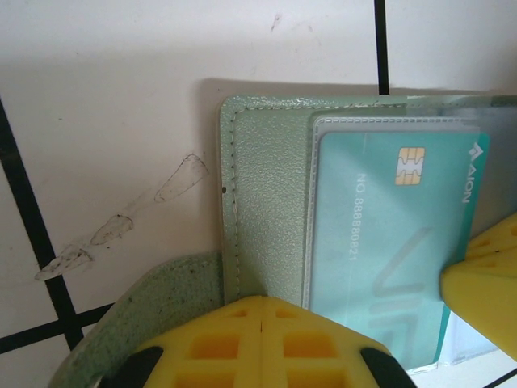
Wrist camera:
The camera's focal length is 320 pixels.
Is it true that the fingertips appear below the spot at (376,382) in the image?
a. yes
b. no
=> b
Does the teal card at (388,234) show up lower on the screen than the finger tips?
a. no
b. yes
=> a
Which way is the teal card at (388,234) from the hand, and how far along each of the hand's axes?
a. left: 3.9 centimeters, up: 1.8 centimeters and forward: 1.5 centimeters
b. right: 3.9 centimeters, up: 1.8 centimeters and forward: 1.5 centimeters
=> b
